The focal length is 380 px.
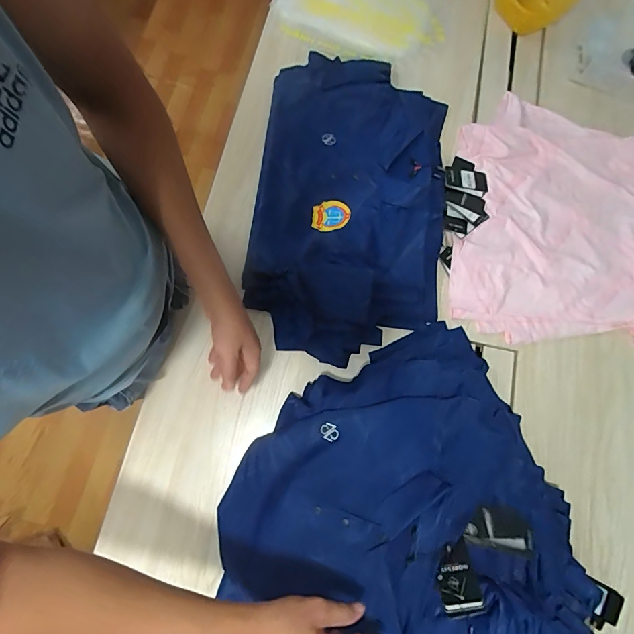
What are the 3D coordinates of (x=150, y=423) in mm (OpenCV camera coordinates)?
(-296, 189, 663)

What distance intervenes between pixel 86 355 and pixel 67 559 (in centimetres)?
20.6

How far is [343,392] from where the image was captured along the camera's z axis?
2.066ft

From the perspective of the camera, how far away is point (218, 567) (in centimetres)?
60.7

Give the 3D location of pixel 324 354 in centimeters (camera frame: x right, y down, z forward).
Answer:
(1.3, 7.2, 71.1)

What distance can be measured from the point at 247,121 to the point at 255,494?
2.418 feet

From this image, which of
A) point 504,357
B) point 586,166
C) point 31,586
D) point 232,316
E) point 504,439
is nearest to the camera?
point 31,586

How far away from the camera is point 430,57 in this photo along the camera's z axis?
3.068 feet

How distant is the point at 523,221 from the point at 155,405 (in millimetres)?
830

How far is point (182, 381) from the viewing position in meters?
0.698

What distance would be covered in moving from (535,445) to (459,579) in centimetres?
34.2

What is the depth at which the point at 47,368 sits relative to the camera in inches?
12.01

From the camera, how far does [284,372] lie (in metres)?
0.711

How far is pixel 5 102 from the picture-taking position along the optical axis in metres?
0.225

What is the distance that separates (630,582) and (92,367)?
0.900 m

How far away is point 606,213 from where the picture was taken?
0.833m

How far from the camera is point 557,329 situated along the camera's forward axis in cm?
75.9

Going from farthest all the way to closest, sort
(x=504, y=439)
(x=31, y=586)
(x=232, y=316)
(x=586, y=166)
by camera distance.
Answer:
(x=586, y=166) > (x=504, y=439) > (x=232, y=316) > (x=31, y=586)

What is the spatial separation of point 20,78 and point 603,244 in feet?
3.204

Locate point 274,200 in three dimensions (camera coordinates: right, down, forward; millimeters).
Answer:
(-89, -237, 789)

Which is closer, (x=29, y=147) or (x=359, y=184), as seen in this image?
(x=29, y=147)

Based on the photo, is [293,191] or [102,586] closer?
[102,586]
